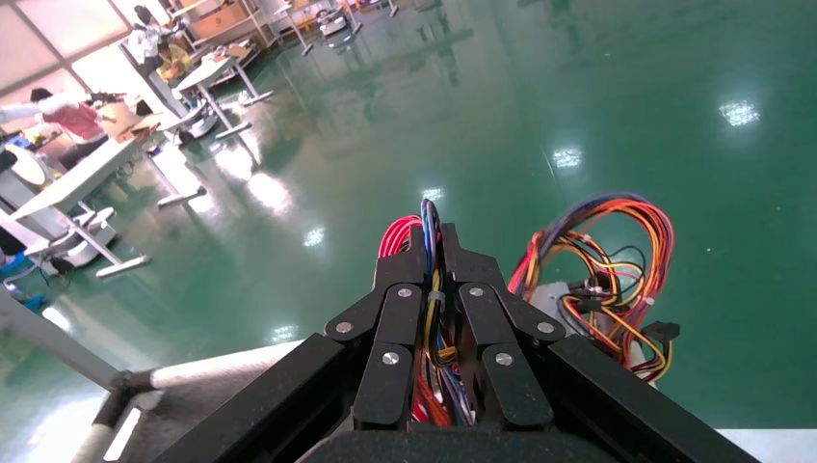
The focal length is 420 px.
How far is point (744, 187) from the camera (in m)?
1.50
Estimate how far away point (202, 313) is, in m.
2.41
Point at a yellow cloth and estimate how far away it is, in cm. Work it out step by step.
Location: (169, 74)
Edge pixels: (163, 79), (182, 49)
Span in pixels = sqrt((182 - 163)^2 + (79 - 49)^2) = 36 px
Real span: about 44.6 cm
Depth = focal length * real span / span in pixels = 420 * 44.6 / 36 = 520.3 cm
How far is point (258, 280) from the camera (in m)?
2.45
